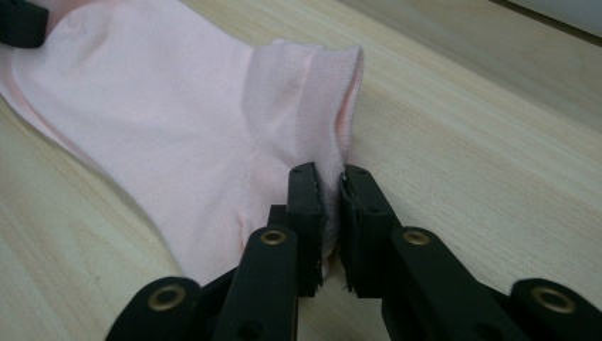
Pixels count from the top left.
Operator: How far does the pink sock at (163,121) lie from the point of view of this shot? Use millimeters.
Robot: around 119 mm
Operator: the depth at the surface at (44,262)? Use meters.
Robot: around 0.118 m
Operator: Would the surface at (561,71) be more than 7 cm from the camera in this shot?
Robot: yes
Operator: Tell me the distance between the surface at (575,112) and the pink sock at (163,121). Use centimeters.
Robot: around 16.3 cm
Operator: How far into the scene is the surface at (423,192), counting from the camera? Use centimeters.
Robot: around 11.6 cm
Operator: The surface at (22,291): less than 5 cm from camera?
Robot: no
